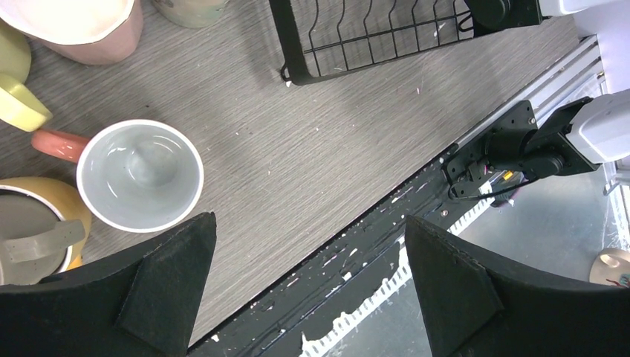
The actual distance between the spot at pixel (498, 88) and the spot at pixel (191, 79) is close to 45 cm.
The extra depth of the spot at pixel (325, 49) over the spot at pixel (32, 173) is 9 cm.
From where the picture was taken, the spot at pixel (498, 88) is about 50 cm away.
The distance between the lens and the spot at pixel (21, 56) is 23 cm.
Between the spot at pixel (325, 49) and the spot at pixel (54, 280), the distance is 36 cm.
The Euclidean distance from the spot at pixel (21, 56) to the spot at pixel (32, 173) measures 10 cm.
